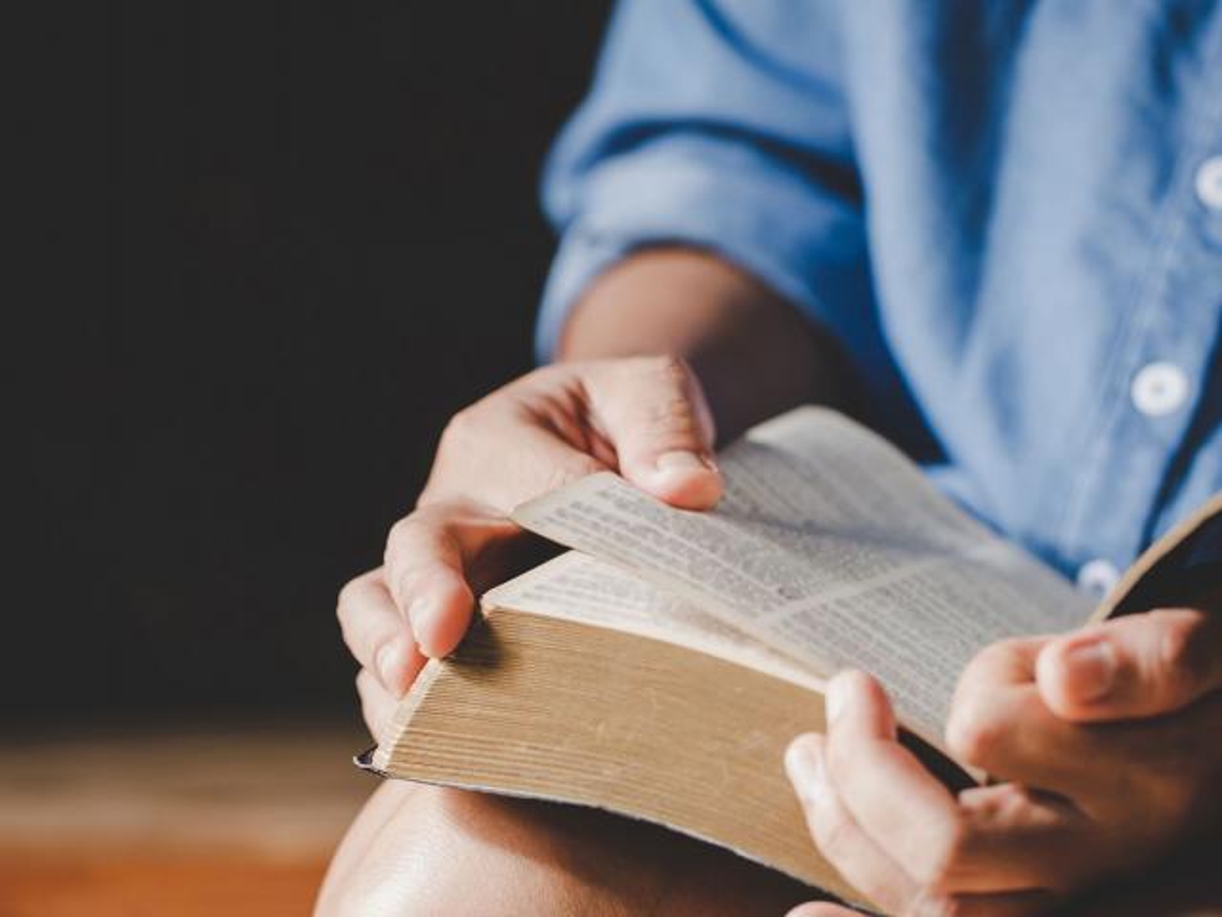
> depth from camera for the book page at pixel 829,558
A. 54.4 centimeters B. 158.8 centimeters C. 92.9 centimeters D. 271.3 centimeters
A.
